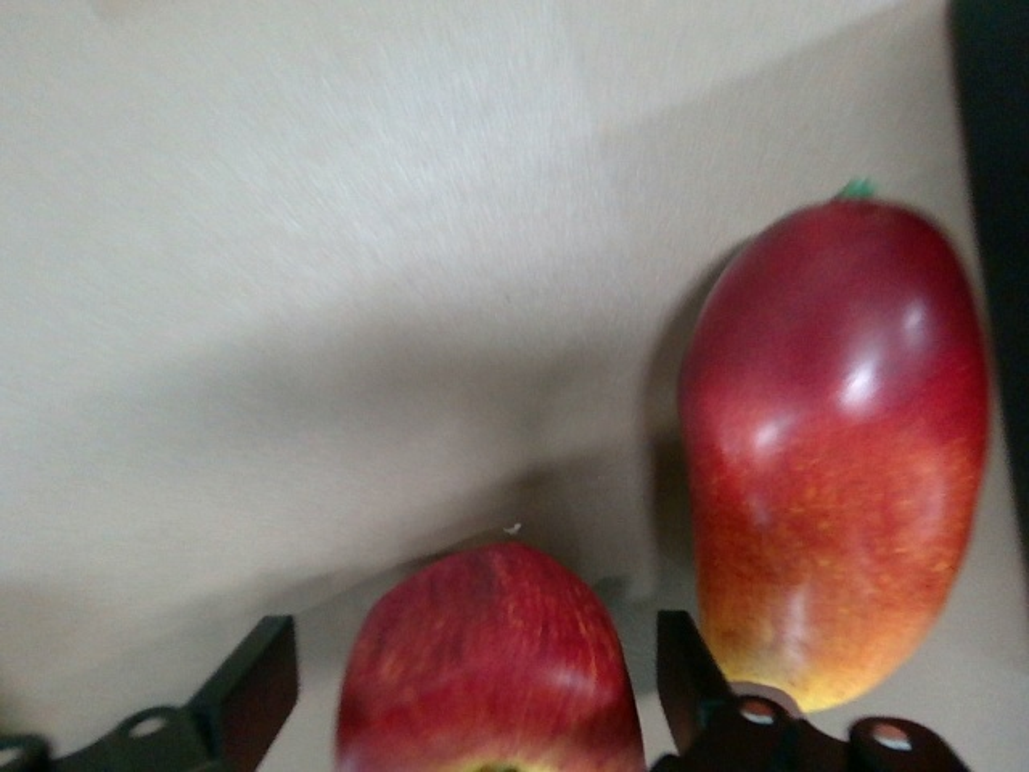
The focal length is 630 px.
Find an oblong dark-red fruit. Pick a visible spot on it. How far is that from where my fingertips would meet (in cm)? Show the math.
Where the fingertips would meet: pixel (480, 628), depth: about 16.4 cm
Oblong dark-red fruit: pixel (836, 452), depth: about 12.0 cm
Forward = object depth - fingertip depth = 12.0 - 16.4 = -4.4 cm
Right of the fingertips: about 7.2 cm
Down from the fingertips: about -5.1 cm
Distance = sqrt(forward^2 + right^2 + down^2) = sqrt((-4.4)^2 + 7.2^2 + (-5.1)^2) = 9.9 cm
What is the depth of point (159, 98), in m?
0.143
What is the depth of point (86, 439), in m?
0.156
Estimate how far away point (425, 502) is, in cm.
16.9
